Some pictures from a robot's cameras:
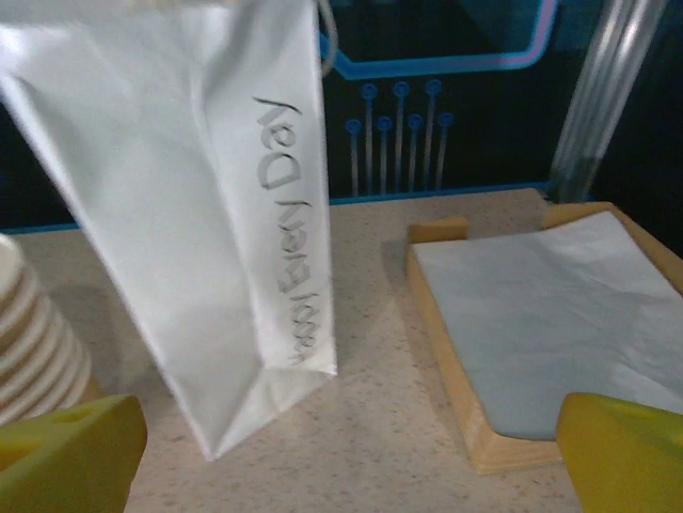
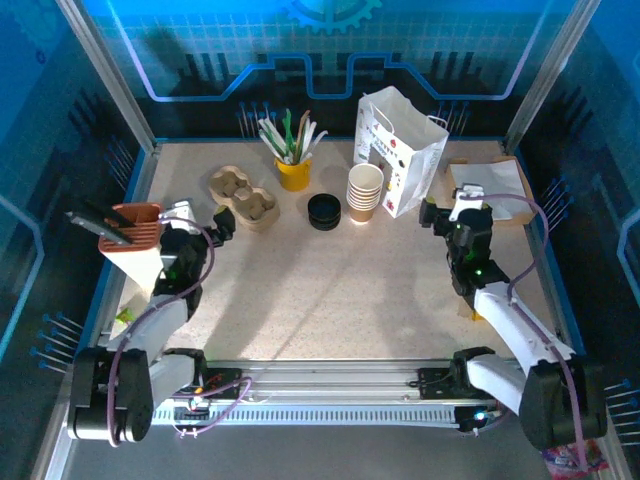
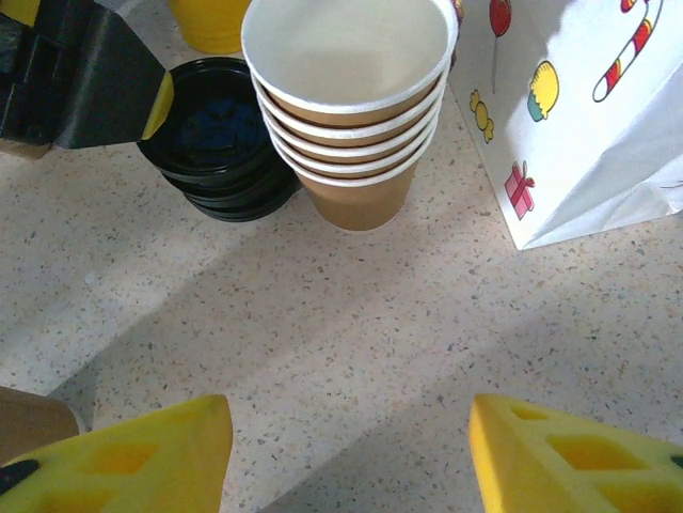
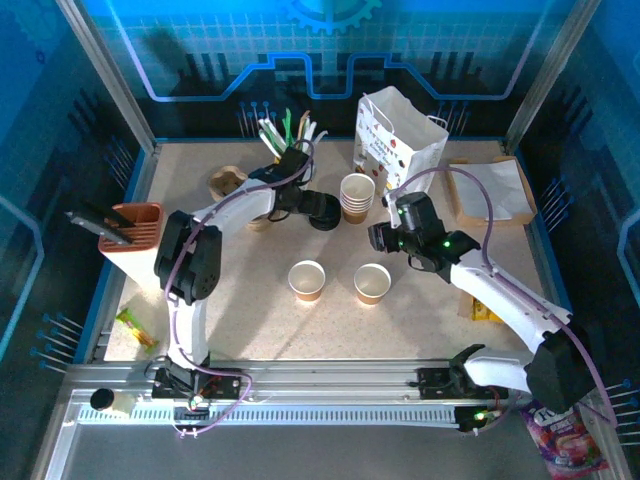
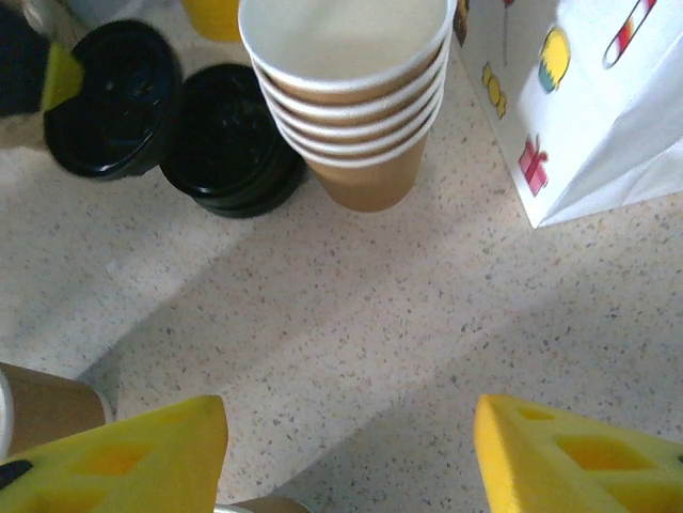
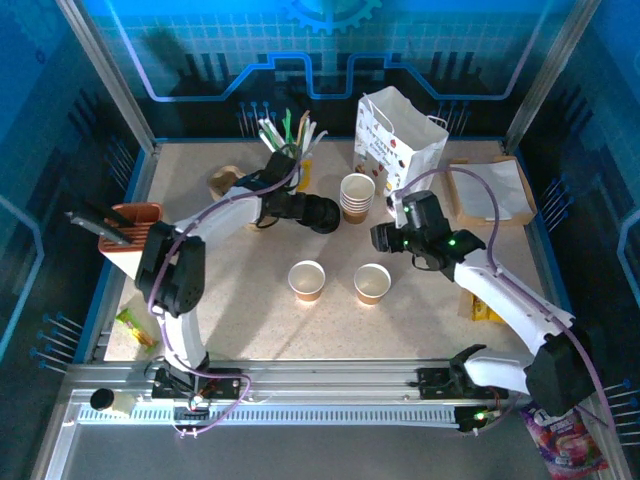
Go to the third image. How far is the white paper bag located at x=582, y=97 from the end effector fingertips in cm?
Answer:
17.3 cm.
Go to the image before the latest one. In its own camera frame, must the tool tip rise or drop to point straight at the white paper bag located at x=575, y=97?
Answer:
Up.
